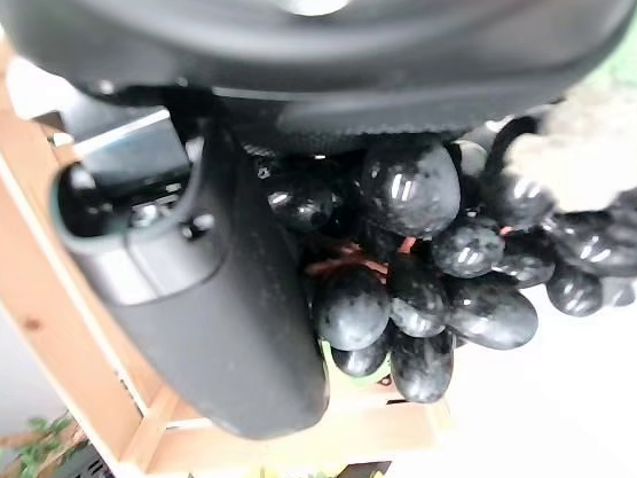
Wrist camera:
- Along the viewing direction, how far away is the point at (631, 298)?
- Approximately 0.105 metres.
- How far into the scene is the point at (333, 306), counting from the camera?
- Approximately 0.087 metres.
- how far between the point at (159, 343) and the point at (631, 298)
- Approximately 0.129 metres.
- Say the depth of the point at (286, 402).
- Approximately 0.083 metres.
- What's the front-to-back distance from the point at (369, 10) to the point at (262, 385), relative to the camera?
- Approximately 0.032 metres.
